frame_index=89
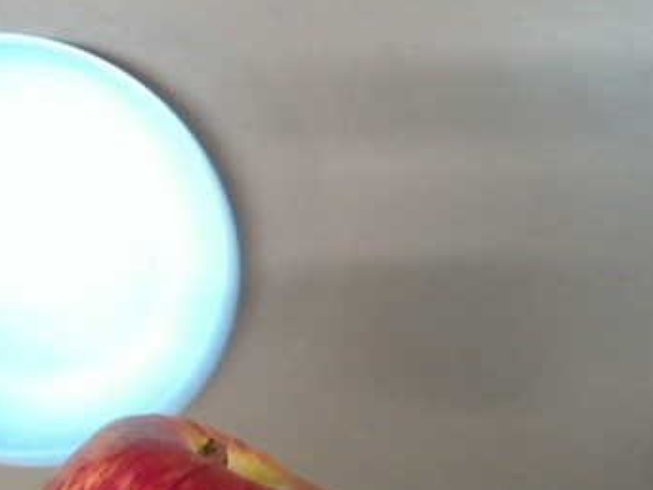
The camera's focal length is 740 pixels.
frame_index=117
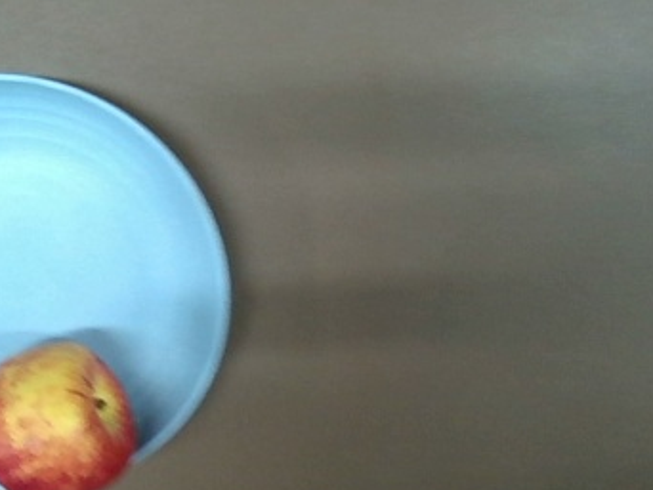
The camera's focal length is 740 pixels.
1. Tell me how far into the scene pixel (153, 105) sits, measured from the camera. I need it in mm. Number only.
345
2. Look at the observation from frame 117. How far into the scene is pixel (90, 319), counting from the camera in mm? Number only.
353
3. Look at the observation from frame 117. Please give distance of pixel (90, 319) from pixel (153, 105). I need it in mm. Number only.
108
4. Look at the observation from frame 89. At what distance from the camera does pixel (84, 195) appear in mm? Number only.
335
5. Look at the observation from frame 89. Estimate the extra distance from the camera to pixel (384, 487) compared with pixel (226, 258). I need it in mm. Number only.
54
